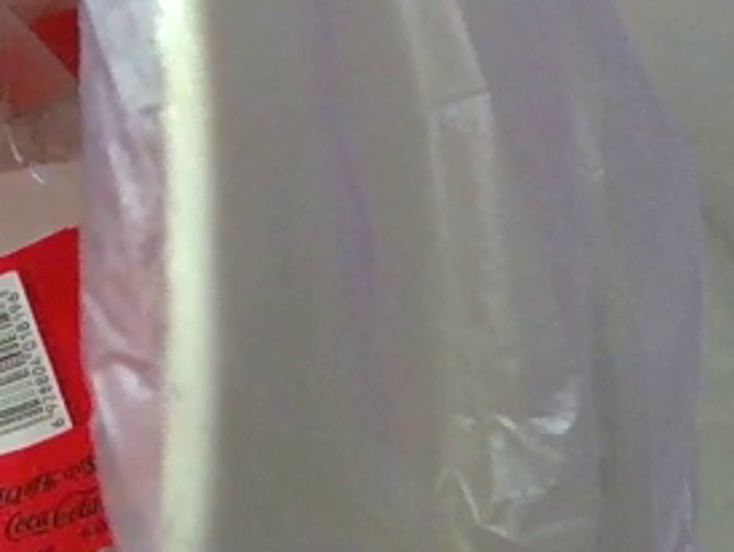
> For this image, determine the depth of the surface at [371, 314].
8.7 cm
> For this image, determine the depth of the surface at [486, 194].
9.3 cm
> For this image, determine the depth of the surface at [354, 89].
8.7 cm
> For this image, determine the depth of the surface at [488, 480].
9.3 cm
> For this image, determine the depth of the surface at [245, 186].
8.0 cm
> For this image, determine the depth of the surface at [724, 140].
33.2 cm
